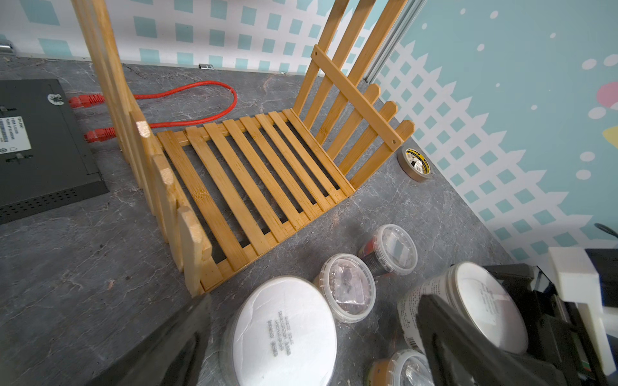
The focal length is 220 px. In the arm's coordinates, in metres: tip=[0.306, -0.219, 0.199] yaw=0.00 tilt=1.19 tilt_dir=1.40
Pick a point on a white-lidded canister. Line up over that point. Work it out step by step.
White-lidded canister: pixel (280, 336)
Going straight down, the gripper lands at: (265, 334)
Offset right in the image ≈ 0.011 m
Offset up in the image ≈ -0.001 m
Image right, in the arm's axes = (cos(yaw), sin(yaw)) = (cos(0.00), sin(0.00)) = (1.000, 0.000)
Image up, in the arm's axes = (-sin(yaw), cos(yaw)) = (0.000, 1.000)
Move = offset right × image right + offset up × image up = 0.011 × (1.000, 0.000) + (-0.001) × (0.000, 1.000) = (0.011, -0.001) m
New position = tip + move = (0.306, -0.219) + (0.011, -0.001) = (0.317, -0.220) m
Length of the move = √(0.011² + (-0.001)²) = 0.011 m
Lined up already (within 0.02 m)? 0.011 < 0.02, so yes
